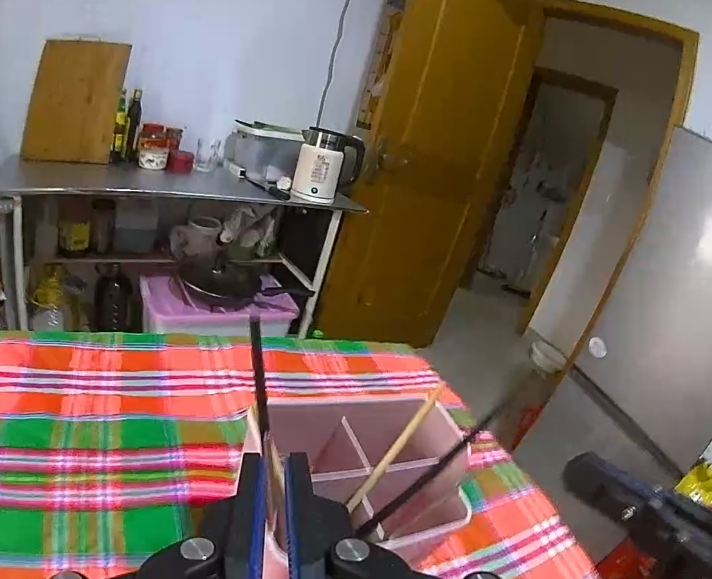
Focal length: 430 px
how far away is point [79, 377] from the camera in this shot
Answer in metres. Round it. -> 0.4 m
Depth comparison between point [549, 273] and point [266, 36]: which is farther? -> point [549, 273]
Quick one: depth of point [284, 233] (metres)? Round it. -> 1.8 m
